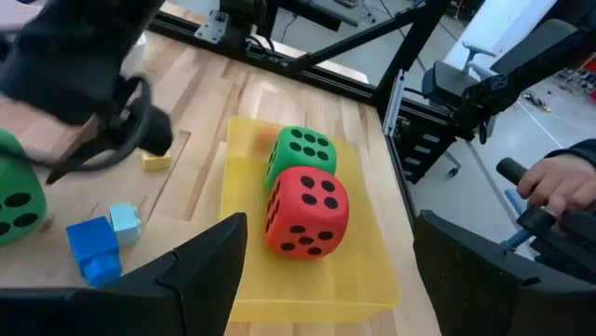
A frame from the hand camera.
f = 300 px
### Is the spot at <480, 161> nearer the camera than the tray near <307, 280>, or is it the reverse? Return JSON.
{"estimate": "tray near <307, 280>"}

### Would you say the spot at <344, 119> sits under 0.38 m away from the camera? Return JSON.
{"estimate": false}

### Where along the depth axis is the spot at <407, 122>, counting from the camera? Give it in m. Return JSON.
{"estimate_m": 0.763}

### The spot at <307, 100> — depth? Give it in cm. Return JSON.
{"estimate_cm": 65.0}

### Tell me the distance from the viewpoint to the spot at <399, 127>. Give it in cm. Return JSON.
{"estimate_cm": 77.1}

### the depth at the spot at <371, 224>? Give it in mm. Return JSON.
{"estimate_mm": 359}

